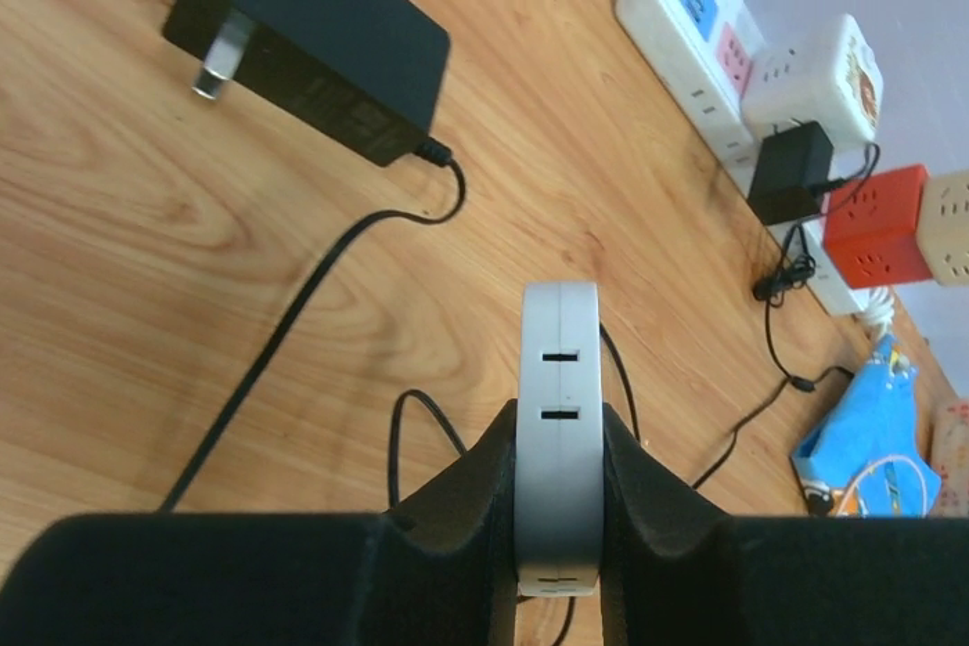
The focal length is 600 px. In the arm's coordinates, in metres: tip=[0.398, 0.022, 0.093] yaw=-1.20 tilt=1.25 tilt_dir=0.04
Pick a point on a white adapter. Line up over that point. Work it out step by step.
White adapter: at (816, 82)
Where the gripper would land: (395, 428)
Error right in the picture ≈ 0.182 m
Error up in the picture ≈ 0.192 m
Picture right, in the arm's axes = (cos(yaw), sin(yaw)) = (cos(-1.20), sin(-1.20)) = (0.362, -0.932)
Picture up, in the arm's axes = (-sin(yaw), cos(yaw)) = (0.932, 0.362)
Move = error right × picture right + error up × picture up = 0.182 × (0.362, -0.932) + 0.192 × (0.932, 0.362) = (0.245, -0.100) m
Goal = tip + move = (0.398, 0.022) + (0.245, -0.100) = (0.643, -0.078) m
Length of the move = √(0.245² + (-0.100)²) = 0.265 m
Already lined up (within 0.02 m)? 0.265 ≥ 0.02, so no
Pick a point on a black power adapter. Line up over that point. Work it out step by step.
Black power adapter: at (343, 58)
Where the gripper would land: (395, 428)
Error right in the picture ≈ -0.047 m
Error up in the picture ≈ 0.103 m
Picture right, in the arm's axes = (cos(yaw), sin(yaw)) = (cos(-1.20), sin(-1.20)) = (0.362, -0.932)
Picture up, in the arm's axes = (-sin(yaw), cos(yaw)) = (0.932, 0.362)
Move = error right × picture right + error up × picture up = -0.047 × (0.362, -0.932) + 0.103 × (0.932, 0.362) = (0.079, 0.081) m
Goal = tip + move = (0.398, 0.022) + (0.079, 0.081) = (0.477, 0.103) m
Length of the move = √(0.079² + 0.081²) = 0.113 m
Already lined up (within 0.02 m)? 0.113 ≥ 0.02, so no
